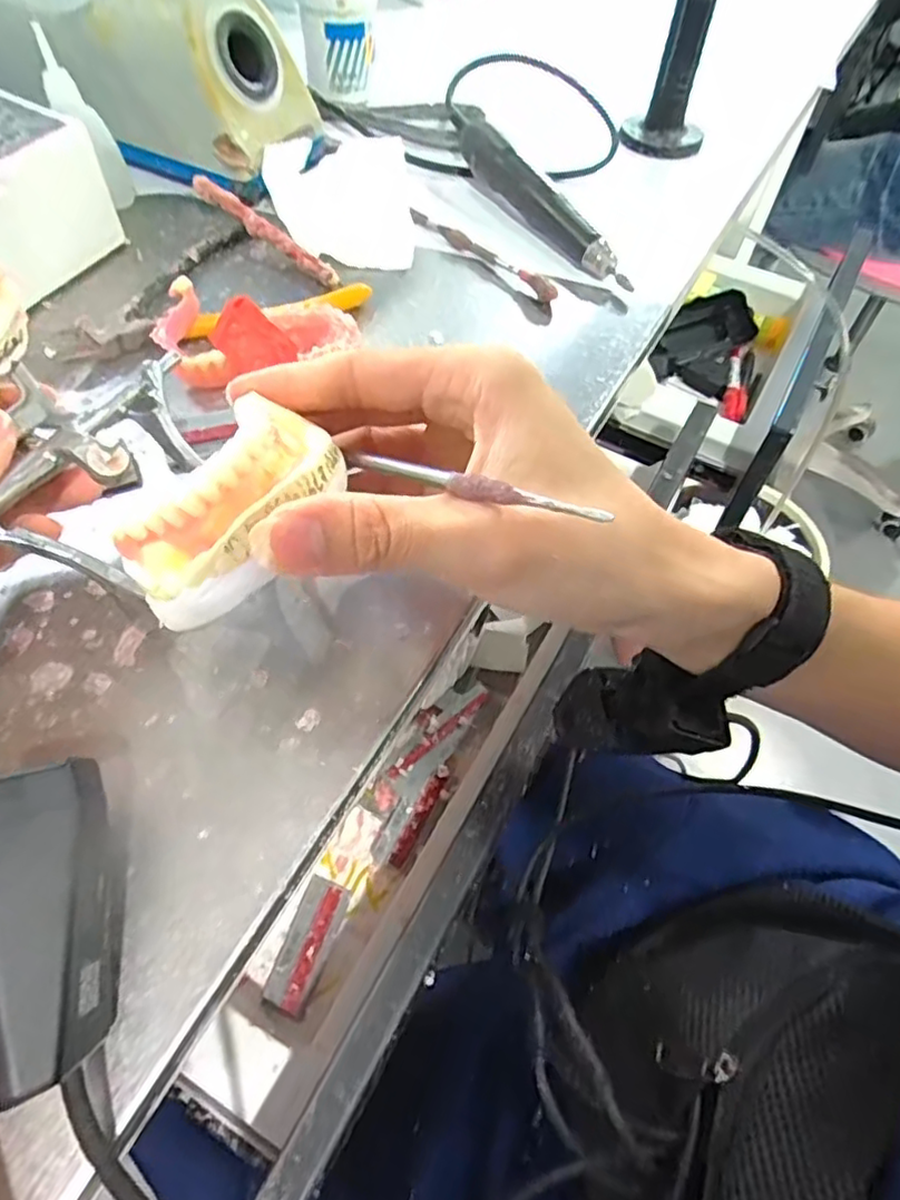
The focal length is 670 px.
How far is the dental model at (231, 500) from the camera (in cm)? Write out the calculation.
Endpoints: (323, 430), (149, 607)
Actual size ≈ 6.9 cm
Size in the image = √((323 - 149)² + (607 - 430)²) = 248 px
Distance from the camera = focal length × actual size / size in the image = 670 × 6.9 / 248 = 18.6 cm
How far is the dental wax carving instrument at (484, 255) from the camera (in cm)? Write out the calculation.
Endpoints: (412, 207), (556, 299)
Actual size ≈ 10.0 cm
Size in the image = √((556 - 412)² + (299 - 207)²) = 171 px
Distance from the camera = focal length × actual size / size in the image = 670 × 10.0 / 171 = 39.2 cm
